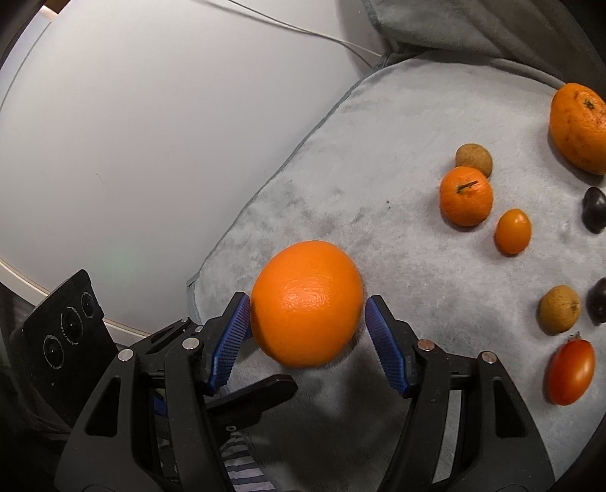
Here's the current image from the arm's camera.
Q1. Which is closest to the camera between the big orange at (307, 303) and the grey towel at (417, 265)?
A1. big orange

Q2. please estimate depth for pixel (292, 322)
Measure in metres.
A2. 0.105

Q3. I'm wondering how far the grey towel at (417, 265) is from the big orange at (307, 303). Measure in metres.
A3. 0.073

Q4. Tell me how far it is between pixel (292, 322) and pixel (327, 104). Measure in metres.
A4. 0.279

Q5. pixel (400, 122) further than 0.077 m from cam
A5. Yes

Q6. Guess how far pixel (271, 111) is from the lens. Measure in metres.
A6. 0.245

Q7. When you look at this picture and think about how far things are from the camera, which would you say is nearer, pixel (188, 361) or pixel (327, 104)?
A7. pixel (188, 361)

